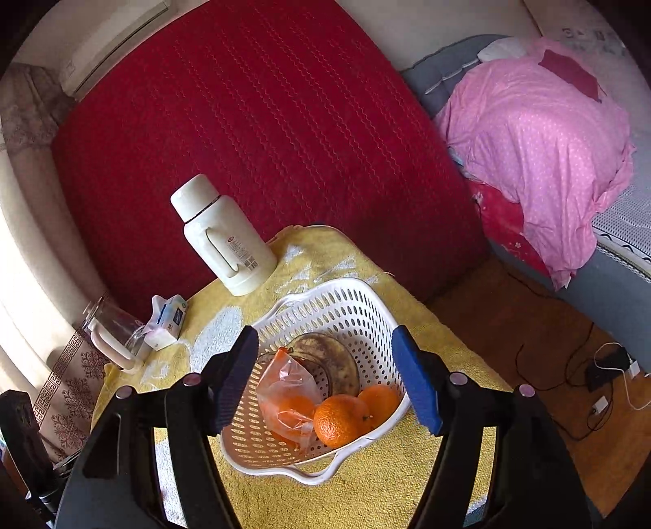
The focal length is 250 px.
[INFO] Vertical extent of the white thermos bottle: 22.2 cm
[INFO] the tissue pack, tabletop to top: 6.5 cm
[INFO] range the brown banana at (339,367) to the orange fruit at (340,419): 7.7 cm
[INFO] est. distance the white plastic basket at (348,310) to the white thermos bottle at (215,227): 29.3 cm
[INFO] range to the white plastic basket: 25.2 cm
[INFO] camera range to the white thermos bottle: 41.3 cm
